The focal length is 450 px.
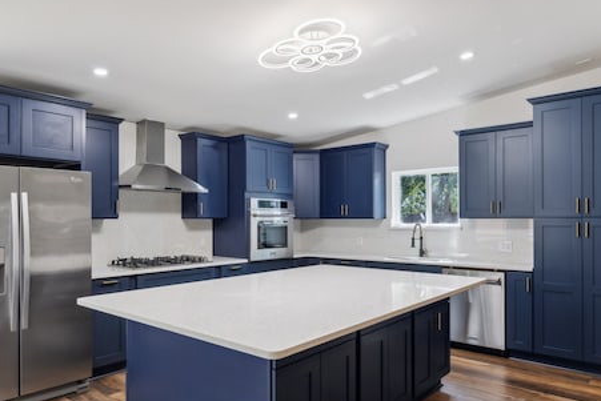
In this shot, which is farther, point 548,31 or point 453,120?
point 453,120

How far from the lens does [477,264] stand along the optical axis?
4.53m

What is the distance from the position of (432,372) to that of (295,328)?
5.96ft

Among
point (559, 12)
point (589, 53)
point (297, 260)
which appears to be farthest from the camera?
point (297, 260)

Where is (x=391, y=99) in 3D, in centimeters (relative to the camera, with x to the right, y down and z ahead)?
(94, -105, 479)

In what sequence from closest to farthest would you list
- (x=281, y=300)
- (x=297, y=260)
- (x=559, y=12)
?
(x=281, y=300), (x=559, y=12), (x=297, y=260)

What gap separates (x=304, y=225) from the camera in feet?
22.0

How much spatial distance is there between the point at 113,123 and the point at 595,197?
431 cm

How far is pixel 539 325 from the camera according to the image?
13.5 ft

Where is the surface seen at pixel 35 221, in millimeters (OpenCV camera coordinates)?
(-1904, 153, 3099)

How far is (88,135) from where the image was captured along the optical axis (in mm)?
3995

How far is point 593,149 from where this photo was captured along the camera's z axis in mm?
3912

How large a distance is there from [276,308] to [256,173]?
3.24 m

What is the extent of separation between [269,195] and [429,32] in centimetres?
280

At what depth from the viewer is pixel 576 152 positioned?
3.99 metres

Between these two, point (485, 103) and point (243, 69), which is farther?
point (485, 103)

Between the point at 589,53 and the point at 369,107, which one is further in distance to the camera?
the point at 369,107

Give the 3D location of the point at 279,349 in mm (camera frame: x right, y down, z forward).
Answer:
(-77, 529, 1553)

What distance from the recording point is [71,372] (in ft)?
10.7

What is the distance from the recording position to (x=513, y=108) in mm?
4927

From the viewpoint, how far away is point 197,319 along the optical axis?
6.47 feet

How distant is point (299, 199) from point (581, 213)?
3276mm

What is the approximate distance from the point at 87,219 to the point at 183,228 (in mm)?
1782
